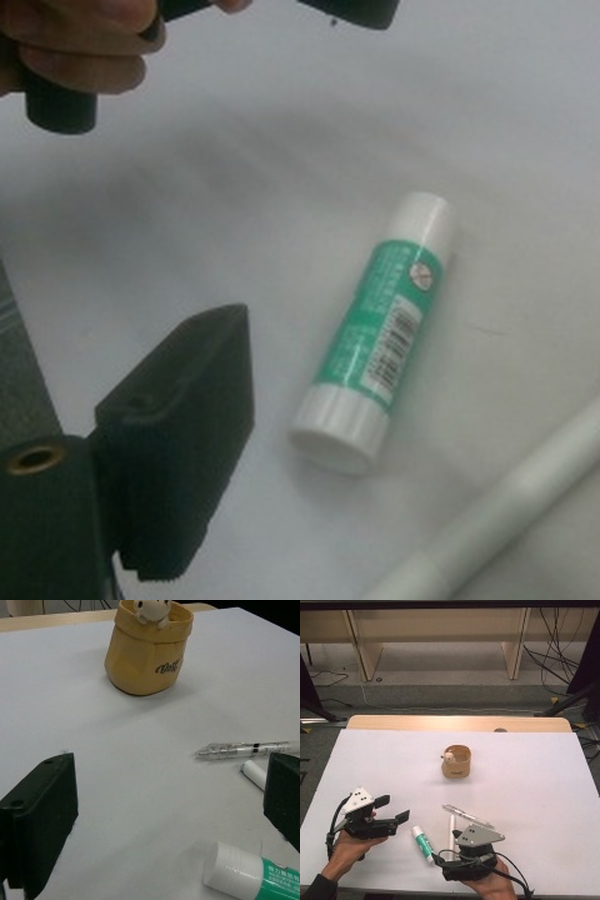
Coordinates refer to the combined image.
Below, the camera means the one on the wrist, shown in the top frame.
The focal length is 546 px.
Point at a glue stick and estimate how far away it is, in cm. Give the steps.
Pixel: (383, 325)
Edges: (345, 317), (414, 345)
Size in pixels = √((414 - 345)² + (345 - 317)²) = 74 px
Physical size ≈ 2.2 cm
Depth = focal length × physical size / size in pixels = 546 × 2.2 / 74 = 16.2 cm
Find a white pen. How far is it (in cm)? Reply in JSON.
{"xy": [529, 498], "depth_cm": 13.5}
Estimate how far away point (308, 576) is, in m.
0.137
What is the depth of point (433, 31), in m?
0.326
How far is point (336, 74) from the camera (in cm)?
30.5
